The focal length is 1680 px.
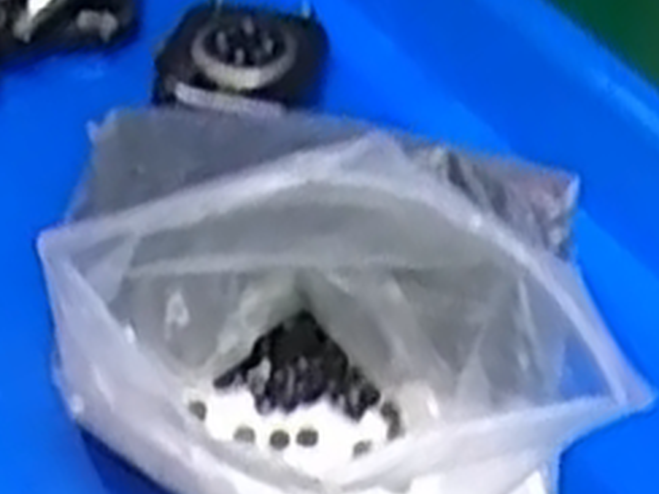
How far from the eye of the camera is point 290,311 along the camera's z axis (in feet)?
1.11

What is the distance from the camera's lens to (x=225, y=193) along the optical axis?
274mm

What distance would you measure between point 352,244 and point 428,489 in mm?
51

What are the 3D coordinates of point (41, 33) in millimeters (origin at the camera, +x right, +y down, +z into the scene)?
(-68, -50, 401)

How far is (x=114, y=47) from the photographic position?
0.41 metres

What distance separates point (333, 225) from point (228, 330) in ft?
0.11

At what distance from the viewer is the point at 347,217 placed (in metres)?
0.31

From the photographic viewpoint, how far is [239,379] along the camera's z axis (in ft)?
1.09

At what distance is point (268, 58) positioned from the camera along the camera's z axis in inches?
15.45

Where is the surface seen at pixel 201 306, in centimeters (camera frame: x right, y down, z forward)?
(-2.4, 1.1, 32.2)

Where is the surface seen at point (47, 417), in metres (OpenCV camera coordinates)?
(-0.055, 0.033, 0.324)

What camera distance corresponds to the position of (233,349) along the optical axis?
0.33 metres

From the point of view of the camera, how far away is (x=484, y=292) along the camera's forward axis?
31.9 centimetres

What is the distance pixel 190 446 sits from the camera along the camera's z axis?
0.28 metres
